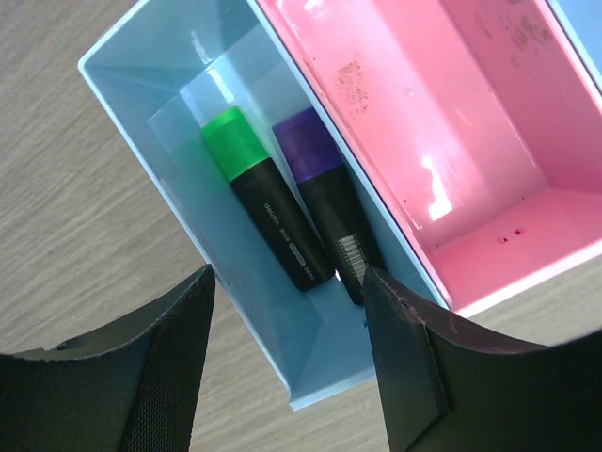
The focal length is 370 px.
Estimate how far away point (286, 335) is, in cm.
17.0
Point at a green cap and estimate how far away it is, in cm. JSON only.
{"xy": [237, 150], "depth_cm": 19.1}
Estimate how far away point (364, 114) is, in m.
0.194
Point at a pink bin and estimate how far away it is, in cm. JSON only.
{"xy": [465, 104], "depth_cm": 18.5}
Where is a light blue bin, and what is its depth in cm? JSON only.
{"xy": [181, 60], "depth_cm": 18.0}
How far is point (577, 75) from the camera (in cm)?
12.0
